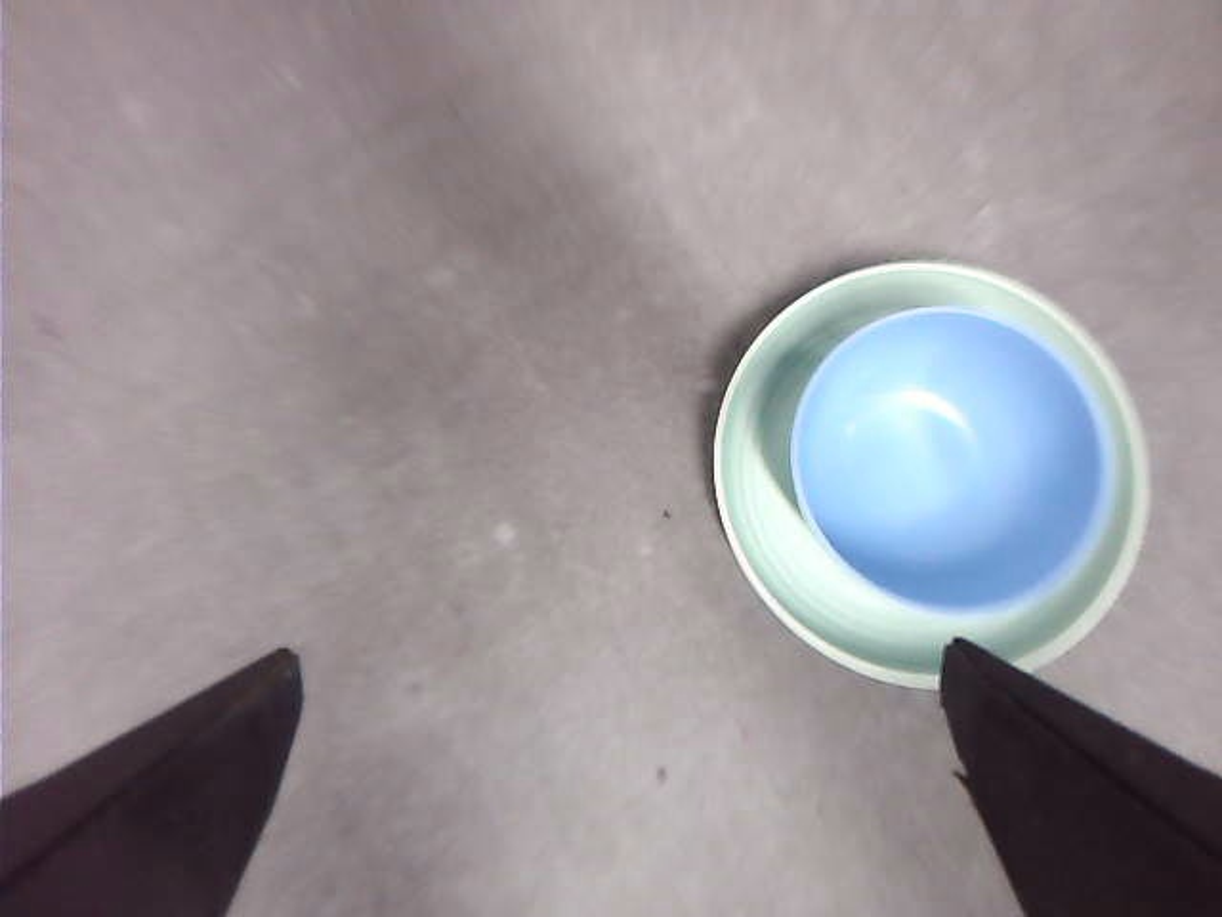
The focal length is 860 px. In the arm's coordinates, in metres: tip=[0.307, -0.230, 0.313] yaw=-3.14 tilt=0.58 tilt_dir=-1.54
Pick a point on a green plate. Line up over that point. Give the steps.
Green plate: at (881, 635)
Going straight down, the gripper lands at: (643, 659)
Offset right in the picture ≈ 0.108 m
Offset up in the picture ≈ 0.010 m
Picture right, in the arm's axes = (cos(yaw), sin(yaw)) = (cos(-3.14), sin(-3.14)) = (-1.000, -0.002)
Picture up, in the arm's axes = (-sin(yaw), cos(yaw)) = (0.002, -1.000)
Move = offset right × picture right + offset up × picture up = 0.108 × (-1.000, -0.002) + 0.010 × (0.002, -1.000) = (-0.108, -0.010) m
Goal = tip + move = (0.307, -0.230) + (-0.108, -0.010) = (0.199, -0.240) m
Distance to move = √((-0.108)² + (-0.010)²) = 0.108 m
Already lined up (within 0.02 m)? 0.108 ≥ 0.02, so no
